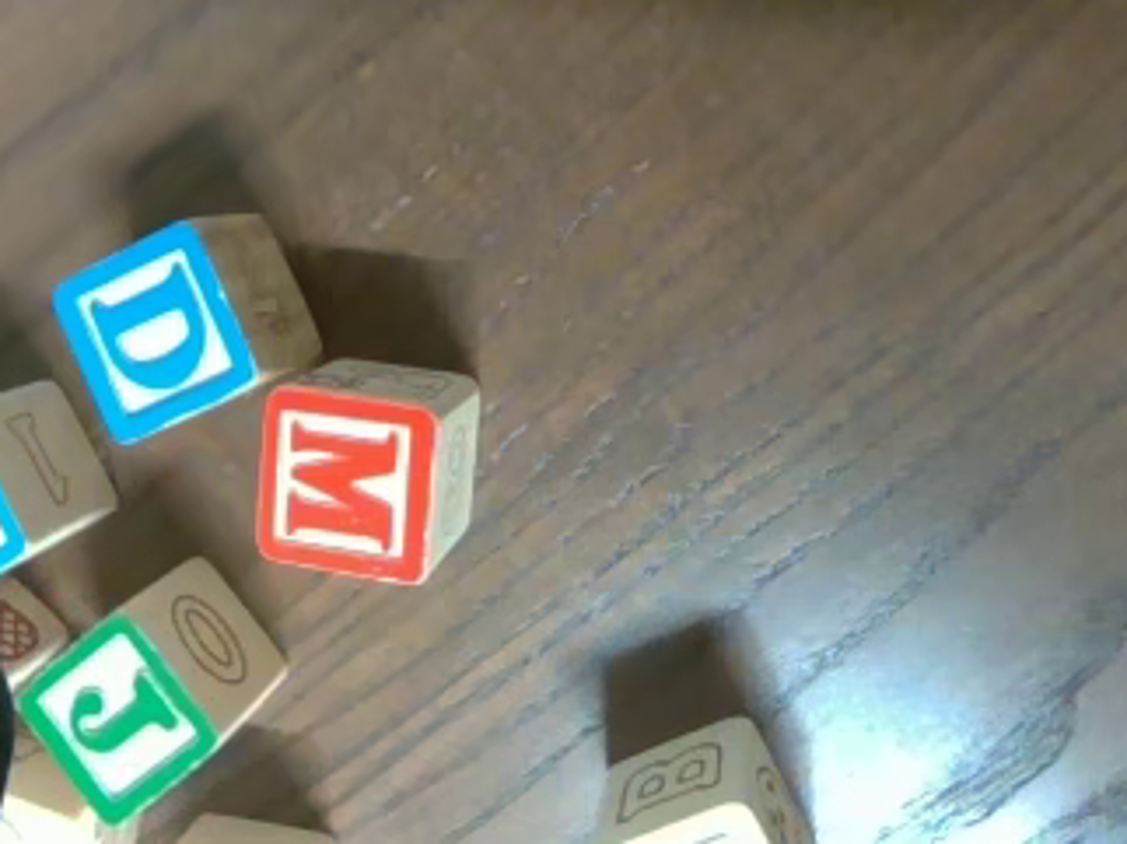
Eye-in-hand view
I need the width of the blue-faced cube at [187, 323]. A rough figure will do.

4 centimeters

Tell me the distance from the viewpoint to the blue-faced cube at [187, 323]. A rough figure will do.

19 centimeters

